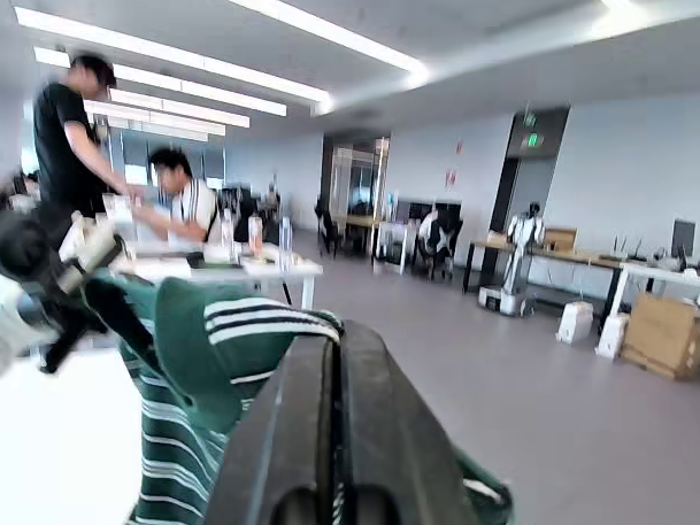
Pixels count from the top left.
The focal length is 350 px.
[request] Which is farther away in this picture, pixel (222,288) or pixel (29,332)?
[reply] pixel (29,332)
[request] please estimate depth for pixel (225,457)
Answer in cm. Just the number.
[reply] 6.6
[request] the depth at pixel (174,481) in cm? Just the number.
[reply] 15.9
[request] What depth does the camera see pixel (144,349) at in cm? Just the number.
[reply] 14.9
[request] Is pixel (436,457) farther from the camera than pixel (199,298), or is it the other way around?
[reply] pixel (199,298)
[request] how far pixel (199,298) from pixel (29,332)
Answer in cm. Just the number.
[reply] 30.3
